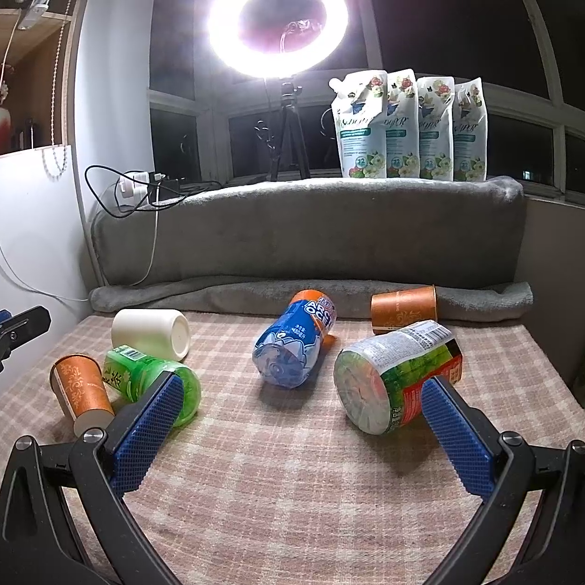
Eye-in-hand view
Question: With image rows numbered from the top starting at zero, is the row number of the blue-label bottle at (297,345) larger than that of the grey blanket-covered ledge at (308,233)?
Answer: yes

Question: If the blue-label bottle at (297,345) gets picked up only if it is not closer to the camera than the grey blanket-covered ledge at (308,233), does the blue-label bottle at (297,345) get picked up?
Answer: no

